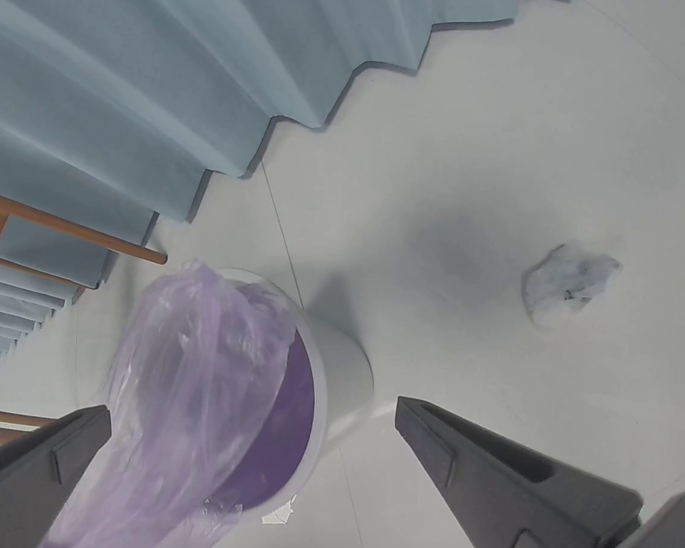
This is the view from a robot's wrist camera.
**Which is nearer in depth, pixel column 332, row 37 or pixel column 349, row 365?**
Pixel column 349, row 365

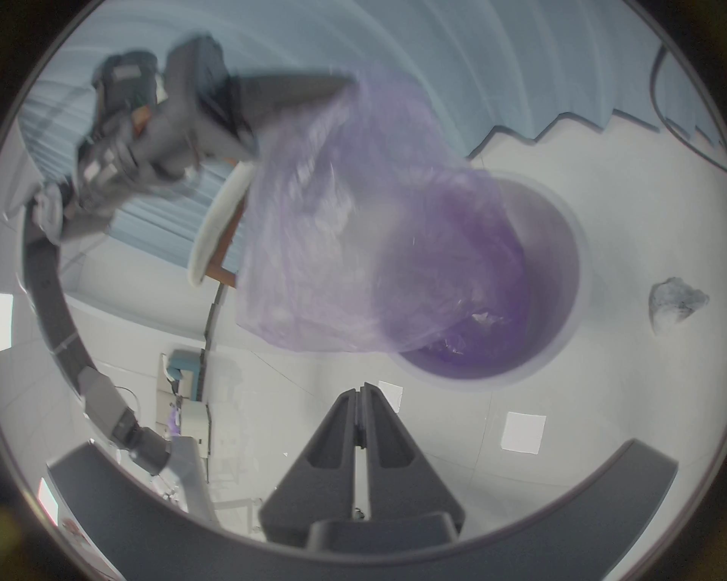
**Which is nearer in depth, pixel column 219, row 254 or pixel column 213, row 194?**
Pixel column 219, row 254

